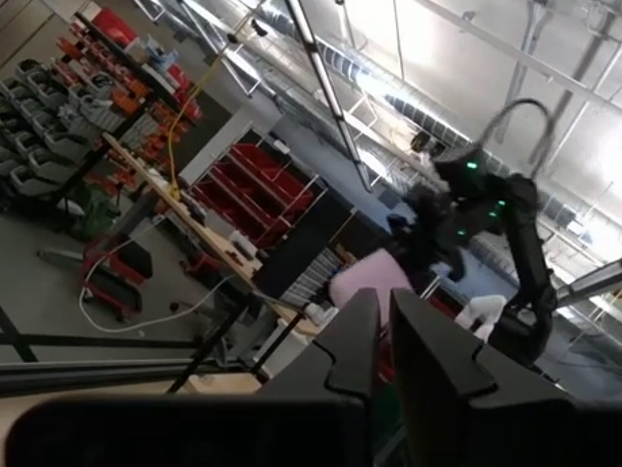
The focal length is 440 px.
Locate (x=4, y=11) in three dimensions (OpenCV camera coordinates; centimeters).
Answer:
(-251.2, -182.7, 378.4)

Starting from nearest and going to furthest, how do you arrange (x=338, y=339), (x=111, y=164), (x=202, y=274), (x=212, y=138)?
(x=338, y=339), (x=111, y=164), (x=202, y=274), (x=212, y=138)

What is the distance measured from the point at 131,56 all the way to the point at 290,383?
10.015ft

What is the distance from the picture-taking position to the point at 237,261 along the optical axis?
2.247 meters

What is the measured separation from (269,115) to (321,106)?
22.75 inches

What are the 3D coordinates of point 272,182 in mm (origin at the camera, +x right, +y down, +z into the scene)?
(-381, -520, 4486)

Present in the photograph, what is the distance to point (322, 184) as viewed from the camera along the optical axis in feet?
15.023

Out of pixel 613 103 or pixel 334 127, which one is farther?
pixel 334 127

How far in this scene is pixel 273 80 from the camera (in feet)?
15.729

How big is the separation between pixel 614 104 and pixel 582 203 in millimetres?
1172

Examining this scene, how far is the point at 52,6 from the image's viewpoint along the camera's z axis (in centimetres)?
381.2

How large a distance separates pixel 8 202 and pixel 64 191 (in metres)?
0.274

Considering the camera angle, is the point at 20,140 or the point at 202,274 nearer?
the point at 20,140

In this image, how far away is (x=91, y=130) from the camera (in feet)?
8.542

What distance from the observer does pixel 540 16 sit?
225.4 centimetres

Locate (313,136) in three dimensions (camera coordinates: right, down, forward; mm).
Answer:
(30, -1066, 4812)

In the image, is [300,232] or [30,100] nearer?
[300,232]

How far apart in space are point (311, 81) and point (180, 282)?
7.521 feet

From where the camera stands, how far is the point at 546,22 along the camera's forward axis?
89.94 inches

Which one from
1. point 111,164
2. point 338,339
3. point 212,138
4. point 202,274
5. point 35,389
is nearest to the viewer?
point 338,339

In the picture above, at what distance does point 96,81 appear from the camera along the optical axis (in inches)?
103.69

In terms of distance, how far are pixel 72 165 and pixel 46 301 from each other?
881 mm

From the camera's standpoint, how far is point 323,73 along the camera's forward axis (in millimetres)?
3742
